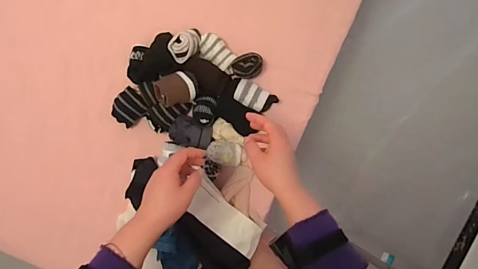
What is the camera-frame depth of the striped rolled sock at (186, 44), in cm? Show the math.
Opposite edges: (171, 54), (200, 34)
True size parallel to the image plane ≈ 7.3 cm
Size in pixels = sqrt((200 - 171)^2 + (54 - 34)^2) = 35 px
Focal length ≈ 350 px
Distance from the camera = focal length * true size / size in pixels = 350 * 7.3 / 35 = 73.0 cm
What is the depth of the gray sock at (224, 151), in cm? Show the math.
Opposite edges: (206, 150), (242, 156)
True size parallel to the image plane ≈ 7.7 cm
Size in pixels = sqrt((242 - 206)^2 + (156 - 150)^2) = 36 px
Distance from the camera = focal length * true size / size in pixels = 350 * 7.7 / 36 = 74.9 cm
